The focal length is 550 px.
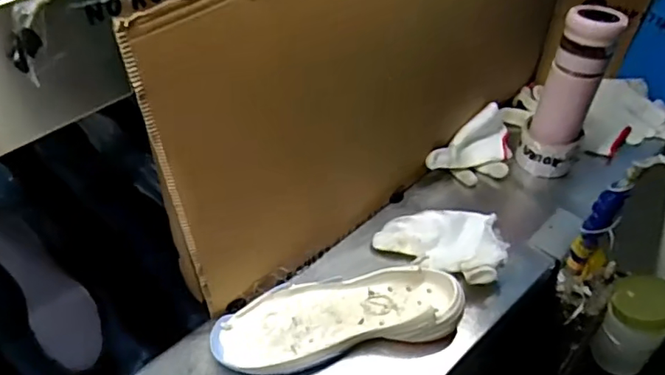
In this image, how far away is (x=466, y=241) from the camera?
0.744m

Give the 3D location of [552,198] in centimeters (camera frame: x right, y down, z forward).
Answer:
(35.0, 1.8, 90.3)

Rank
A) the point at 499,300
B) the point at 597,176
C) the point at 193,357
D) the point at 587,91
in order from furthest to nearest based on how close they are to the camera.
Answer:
1. the point at 597,176
2. the point at 587,91
3. the point at 499,300
4. the point at 193,357

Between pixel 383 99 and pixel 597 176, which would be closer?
pixel 383 99

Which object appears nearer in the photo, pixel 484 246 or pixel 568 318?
pixel 484 246

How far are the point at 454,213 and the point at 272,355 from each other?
322mm

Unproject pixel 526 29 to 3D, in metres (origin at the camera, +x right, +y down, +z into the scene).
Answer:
(0.299, -0.245, 0.885)

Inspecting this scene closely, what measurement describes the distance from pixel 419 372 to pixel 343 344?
0.293 ft

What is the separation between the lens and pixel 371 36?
0.752m

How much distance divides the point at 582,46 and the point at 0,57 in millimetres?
738

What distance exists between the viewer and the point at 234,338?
61.3 centimetres

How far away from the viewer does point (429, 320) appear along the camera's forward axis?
0.613 m

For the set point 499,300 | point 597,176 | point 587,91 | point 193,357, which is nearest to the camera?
point 193,357

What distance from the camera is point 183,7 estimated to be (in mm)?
404

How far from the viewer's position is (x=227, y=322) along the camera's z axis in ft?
2.061

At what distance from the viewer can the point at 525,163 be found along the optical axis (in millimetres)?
882

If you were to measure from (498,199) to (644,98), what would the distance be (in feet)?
1.064

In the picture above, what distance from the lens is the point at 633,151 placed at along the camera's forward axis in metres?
0.896

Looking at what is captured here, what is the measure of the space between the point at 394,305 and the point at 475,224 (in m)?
0.179

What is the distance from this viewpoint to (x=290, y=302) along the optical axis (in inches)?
25.81

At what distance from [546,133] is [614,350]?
1.030 ft

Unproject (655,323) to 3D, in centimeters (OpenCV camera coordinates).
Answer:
(40.2, 17.1, 71.0)

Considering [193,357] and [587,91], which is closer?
[193,357]
